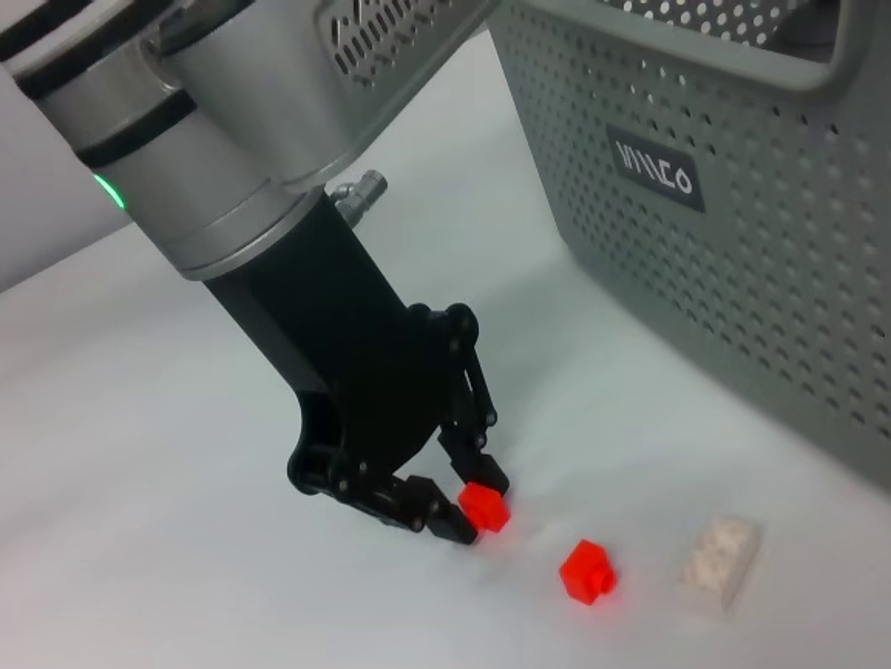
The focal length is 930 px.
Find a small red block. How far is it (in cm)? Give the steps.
Position in the image: (485, 510)
Edge pixels: (464, 487), (503, 526)
Apparent size = sqrt((503 - 464)^2 + (526 - 487)^2) = 55 px
Actual size: about 2.2 cm
Distance = focal length * actual size / apparent size = 930 * 2.2 / 55 = 37.2 cm
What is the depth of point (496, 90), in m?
0.676
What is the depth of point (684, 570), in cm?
31.8
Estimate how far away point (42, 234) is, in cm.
74.3
